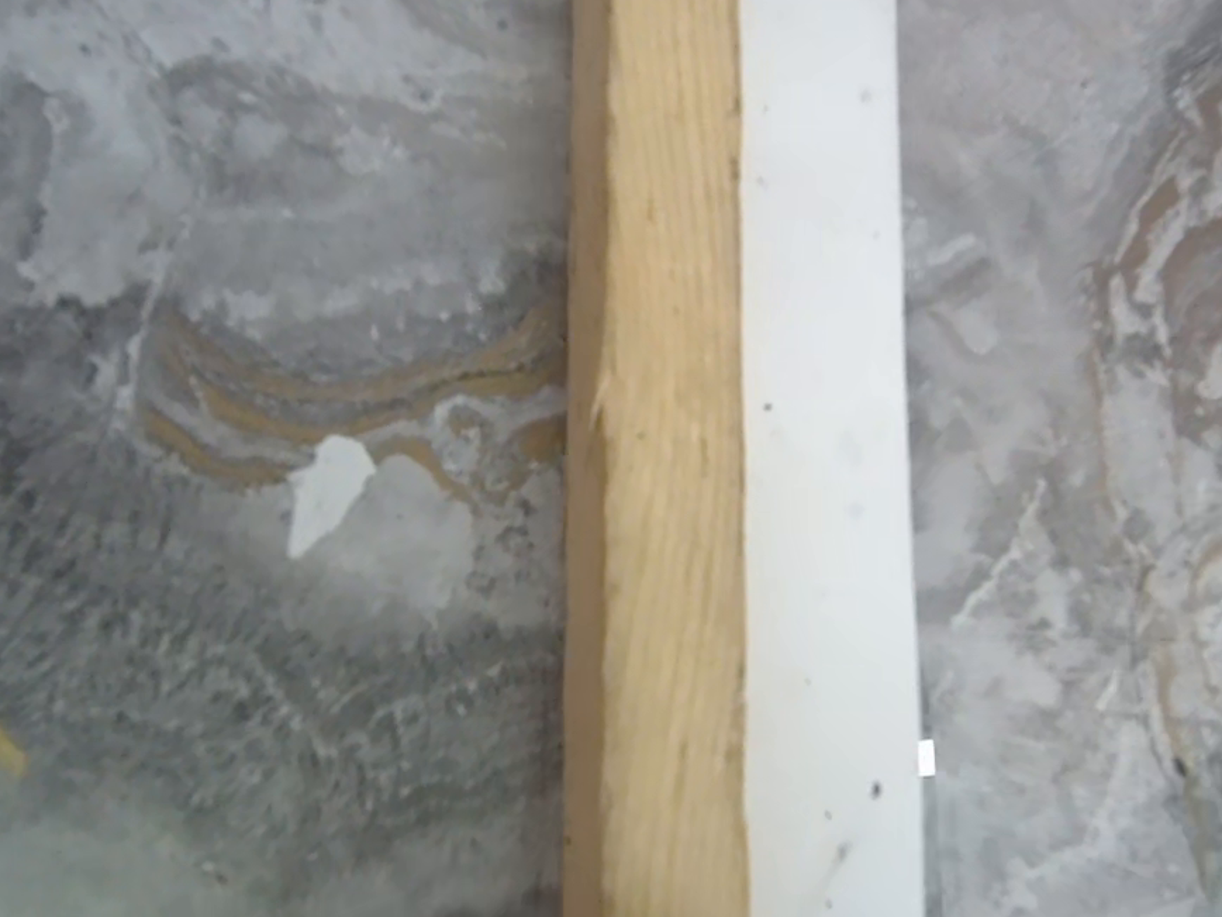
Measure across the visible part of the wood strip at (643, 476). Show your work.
Real size ≈ 1.8 cm
Opposite edges: (566, 476), (742, 477)
Size in pixels = √((742 - 566)² + (477 - 476)²) = 176 px
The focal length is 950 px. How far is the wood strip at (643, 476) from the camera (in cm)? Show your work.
Depth = focal length · real size / size in pixels = 950 · 1.8 / 176 = 9.7 cm
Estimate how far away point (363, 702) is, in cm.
10.0
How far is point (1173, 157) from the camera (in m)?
0.137
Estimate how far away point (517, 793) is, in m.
0.103
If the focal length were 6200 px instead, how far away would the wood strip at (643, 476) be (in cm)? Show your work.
Depth = focal length · real size / size in pixels = 6200 · 1.8 / 176 = 63.4 cm
